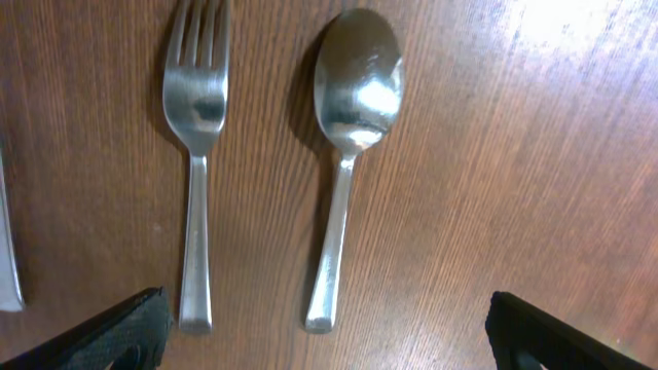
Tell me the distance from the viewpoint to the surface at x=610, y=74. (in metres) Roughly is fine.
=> 0.18
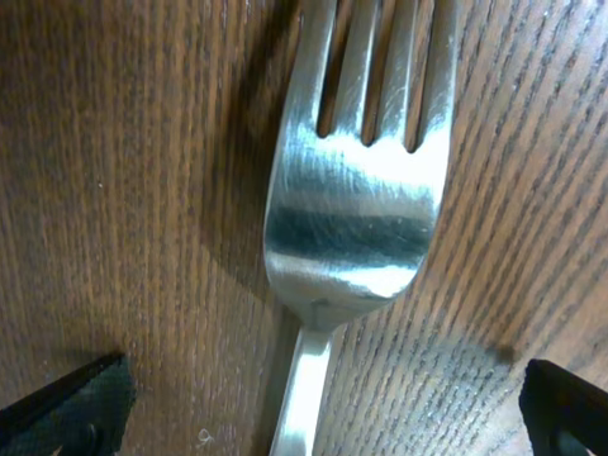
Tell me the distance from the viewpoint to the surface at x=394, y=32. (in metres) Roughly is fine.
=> 0.06
